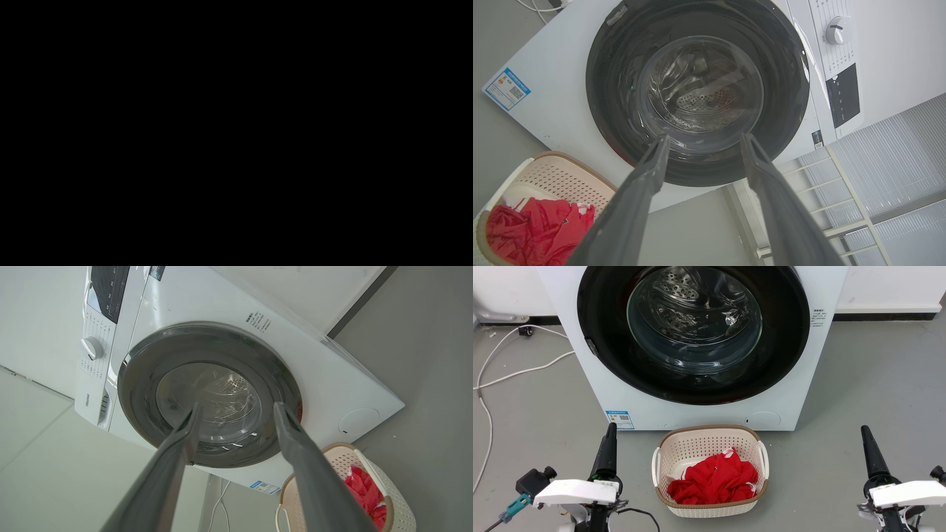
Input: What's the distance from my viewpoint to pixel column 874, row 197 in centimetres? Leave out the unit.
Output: 156.4
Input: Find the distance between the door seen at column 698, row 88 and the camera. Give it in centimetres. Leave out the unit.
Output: 49.0
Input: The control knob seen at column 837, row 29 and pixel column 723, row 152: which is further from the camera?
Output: pixel column 723, row 152
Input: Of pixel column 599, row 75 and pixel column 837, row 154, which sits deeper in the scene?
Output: pixel column 837, row 154
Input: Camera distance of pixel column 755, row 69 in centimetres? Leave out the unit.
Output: 41.0
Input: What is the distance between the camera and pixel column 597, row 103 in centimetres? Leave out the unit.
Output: 40.8
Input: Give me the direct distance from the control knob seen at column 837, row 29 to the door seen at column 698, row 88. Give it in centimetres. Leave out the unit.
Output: 33.6
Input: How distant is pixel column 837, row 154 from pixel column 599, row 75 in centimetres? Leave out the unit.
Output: 214.1
